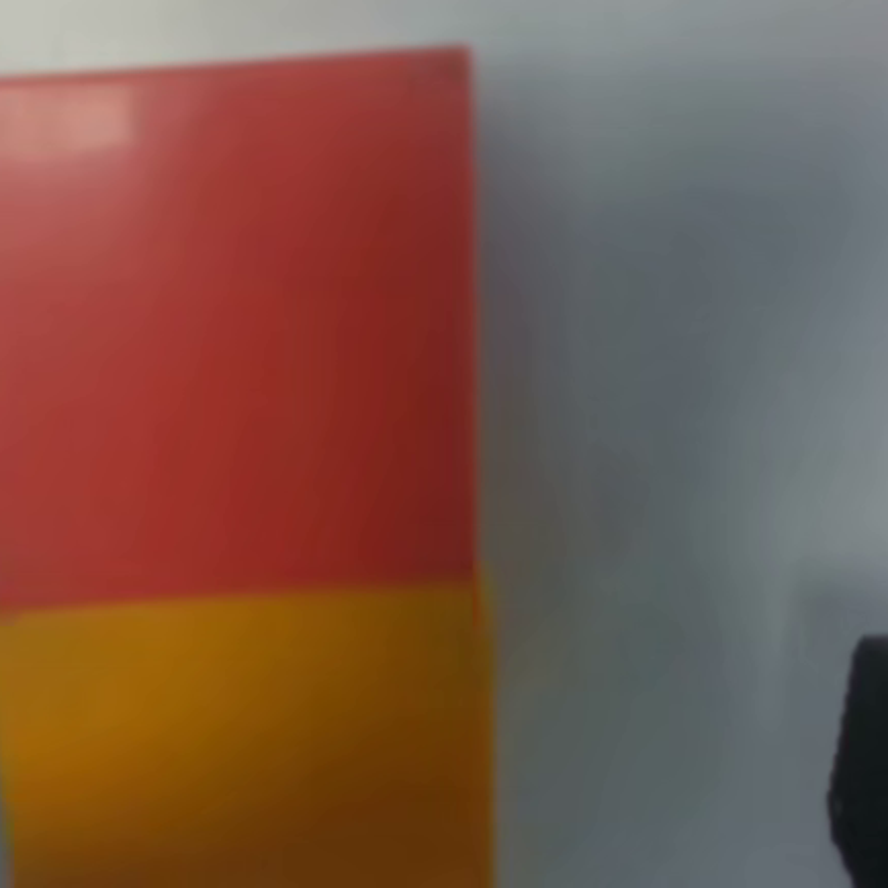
Are my fingertips within 3.6 in of the red block at (195,336)? Reply YES or NO. Answer: YES
Say whether the orange block at (236,745) is less than 1 in from the pincer tips. Reply YES or NO. Answer: YES
